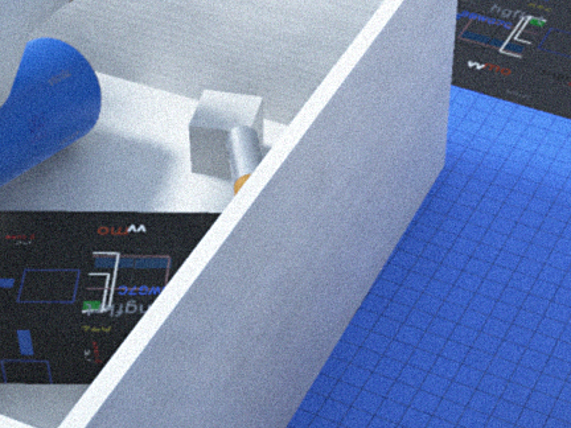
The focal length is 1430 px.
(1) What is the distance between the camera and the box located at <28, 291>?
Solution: The distance from the camera to the box located at <28, 291> is 728 millimetres.
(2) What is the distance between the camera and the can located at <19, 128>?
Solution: The distance from the camera to the can located at <19, 128> is 788 millimetres.
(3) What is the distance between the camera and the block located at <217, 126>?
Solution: The distance from the camera to the block located at <217, 126> is 837 millimetres.
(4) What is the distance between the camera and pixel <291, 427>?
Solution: The distance from the camera to pixel <291, 427> is 717 millimetres.
